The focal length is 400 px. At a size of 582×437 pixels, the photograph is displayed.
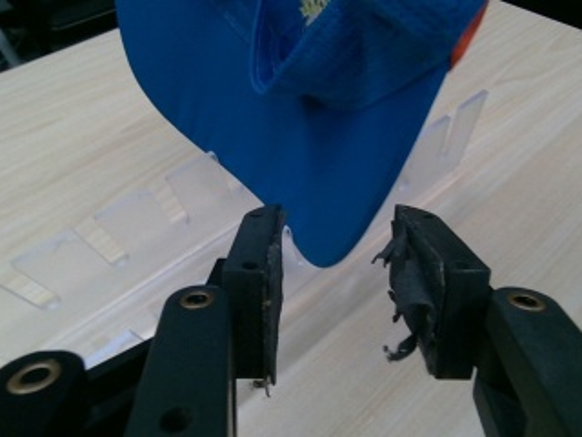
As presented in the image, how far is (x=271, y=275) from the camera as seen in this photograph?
8.1 cm

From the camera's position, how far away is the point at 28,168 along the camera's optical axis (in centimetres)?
31.4

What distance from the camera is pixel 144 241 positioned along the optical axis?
22.1cm

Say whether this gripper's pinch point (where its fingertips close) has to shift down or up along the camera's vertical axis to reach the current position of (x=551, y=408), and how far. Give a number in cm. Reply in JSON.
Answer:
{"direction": "down", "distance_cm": 1.7}

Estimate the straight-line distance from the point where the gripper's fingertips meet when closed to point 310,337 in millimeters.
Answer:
120

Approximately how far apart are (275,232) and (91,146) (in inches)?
11.33

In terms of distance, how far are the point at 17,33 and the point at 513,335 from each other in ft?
6.438

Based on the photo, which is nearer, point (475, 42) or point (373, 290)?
point (373, 290)

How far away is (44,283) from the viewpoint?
0.195m

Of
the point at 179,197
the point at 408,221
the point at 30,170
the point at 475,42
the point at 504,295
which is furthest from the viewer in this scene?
the point at 475,42

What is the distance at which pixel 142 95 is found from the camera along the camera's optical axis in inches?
14.35

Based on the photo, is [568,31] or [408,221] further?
[568,31]

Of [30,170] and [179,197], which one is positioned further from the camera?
[30,170]

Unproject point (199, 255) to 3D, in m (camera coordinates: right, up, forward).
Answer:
(-0.057, -0.023, 0.250)

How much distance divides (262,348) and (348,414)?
14.0 centimetres

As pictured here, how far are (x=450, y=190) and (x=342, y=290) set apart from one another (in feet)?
0.364

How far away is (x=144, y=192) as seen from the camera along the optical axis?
0.201 meters

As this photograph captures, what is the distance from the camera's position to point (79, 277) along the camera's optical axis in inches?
8.16

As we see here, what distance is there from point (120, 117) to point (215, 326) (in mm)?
329

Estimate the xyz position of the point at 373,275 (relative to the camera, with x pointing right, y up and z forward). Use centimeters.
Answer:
(5.0, -3.5, 23.8)

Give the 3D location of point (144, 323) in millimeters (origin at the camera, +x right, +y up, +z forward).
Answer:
(-83, -60, 228)

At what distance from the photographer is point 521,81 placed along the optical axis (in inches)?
13.78

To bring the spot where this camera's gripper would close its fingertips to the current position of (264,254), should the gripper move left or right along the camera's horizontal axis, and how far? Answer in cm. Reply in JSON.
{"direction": "left", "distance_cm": 1.9}

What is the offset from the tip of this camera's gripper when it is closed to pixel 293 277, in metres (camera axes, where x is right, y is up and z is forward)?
(-0.012, -0.027, 0.121)

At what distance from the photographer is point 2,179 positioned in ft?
1.010

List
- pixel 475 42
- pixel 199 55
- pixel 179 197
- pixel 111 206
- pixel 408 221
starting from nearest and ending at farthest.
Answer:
pixel 408 221 < pixel 199 55 < pixel 111 206 < pixel 179 197 < pixel 475 42
